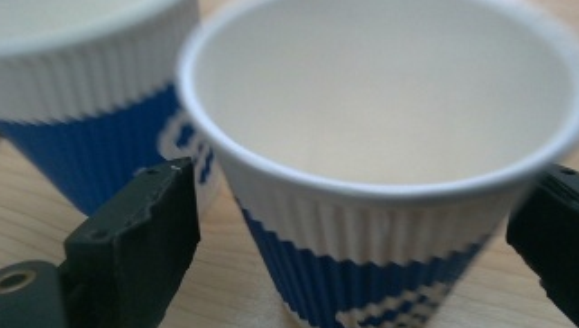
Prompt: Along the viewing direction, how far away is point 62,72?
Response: It's roughly 9.8 cm from the lens.

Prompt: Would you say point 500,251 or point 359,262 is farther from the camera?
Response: Point 500,251 sits farther back.

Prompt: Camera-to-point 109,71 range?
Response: It's about 10.2 cm away.

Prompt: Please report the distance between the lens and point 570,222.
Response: The depth is 6.8 cm.

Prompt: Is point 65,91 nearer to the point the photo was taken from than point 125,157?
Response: yes

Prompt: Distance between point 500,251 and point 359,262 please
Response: roughly 9.9 cm

